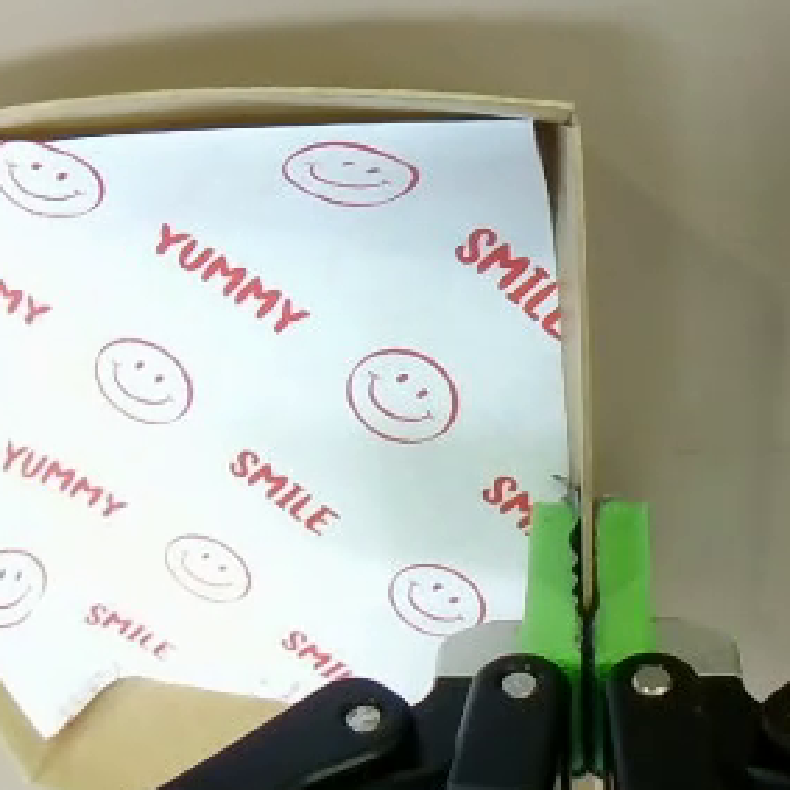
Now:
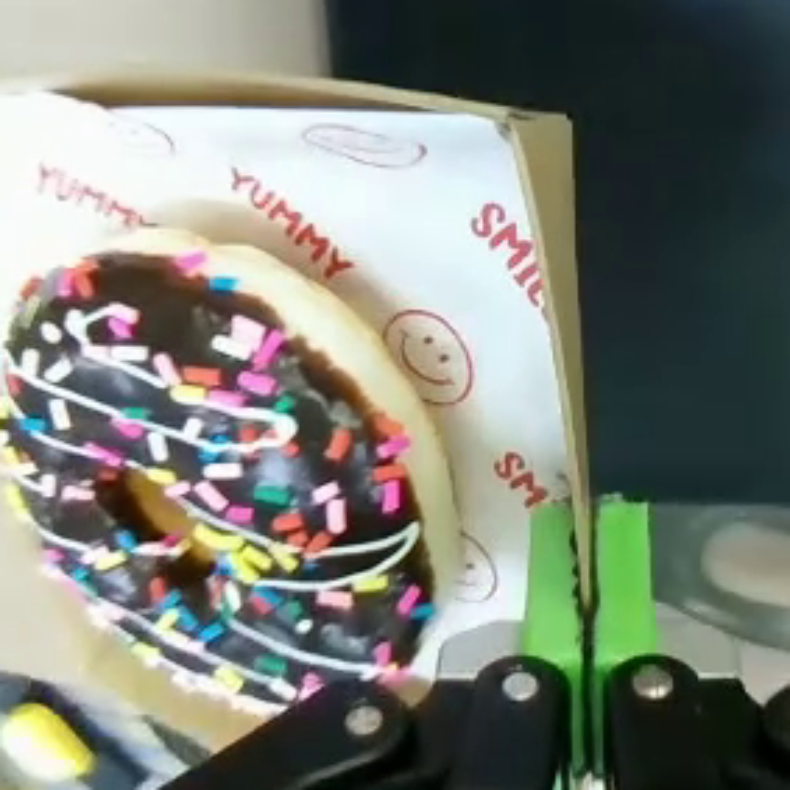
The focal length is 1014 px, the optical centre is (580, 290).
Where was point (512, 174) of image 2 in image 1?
moved
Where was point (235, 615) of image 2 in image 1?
out of view
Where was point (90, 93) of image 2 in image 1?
moved
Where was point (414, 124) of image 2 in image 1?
moved
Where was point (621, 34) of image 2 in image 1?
out of view
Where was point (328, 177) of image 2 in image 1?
moved
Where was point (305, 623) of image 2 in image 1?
out of view
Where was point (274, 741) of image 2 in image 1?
on the gripper
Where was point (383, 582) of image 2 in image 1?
out of view
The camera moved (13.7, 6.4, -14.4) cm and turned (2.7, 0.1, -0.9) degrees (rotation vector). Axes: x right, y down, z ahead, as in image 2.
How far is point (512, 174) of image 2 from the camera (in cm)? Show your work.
In image 1: it moved, so can't triangulate
Depth ≈ 12.8 cm
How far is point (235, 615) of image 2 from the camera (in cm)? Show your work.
In image 1: out of view, so can't triangulate
Depth ≈ 16.1 cm
